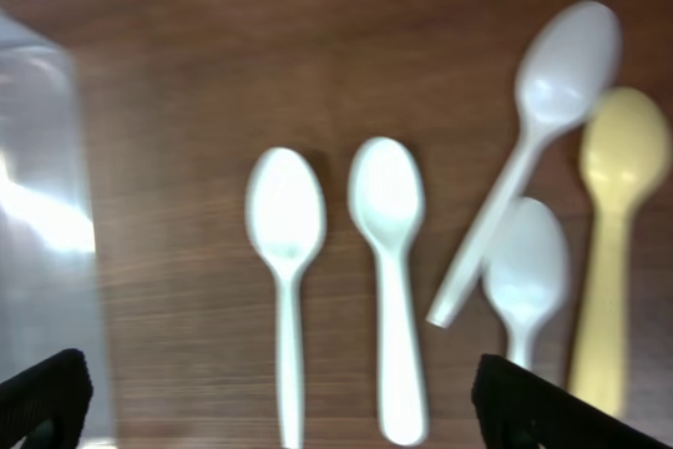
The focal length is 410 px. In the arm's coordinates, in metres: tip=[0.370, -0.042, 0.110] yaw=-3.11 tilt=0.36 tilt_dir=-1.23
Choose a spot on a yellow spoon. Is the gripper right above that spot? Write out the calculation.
Yellow spoon: at (626, 156)
Going straight down, the gripper lands at: (308, 268)
Error right in the image ≈ 0.150 m
Error up in the image ≈ 0.059 m
Image right, in the arm's axes = (cos(yaw), sin(yaw)) = (cos(-3.11), sin(-3.11)) = (-1.000, -0.032)
Image up, in the arm's axes = (-sin(yaw), cos(yaw)) = (0.032, -1.000)
Move = error right * image right + error up * image up = 0.150 * (-1.000, -0.032) + 0.059 * (0.032, -1.000) = (-0.148, -0.064) m
Goal = tip + move = (0.370, -0.042) + (-0.148, -0.064) = (0.222, -0.106) m
Distance to move = sqrt((-0.148)^2 + (-0.064)^2) = 0.161 m
Lined up (within 0.02 m)? 0.161 >= 0.02, so no
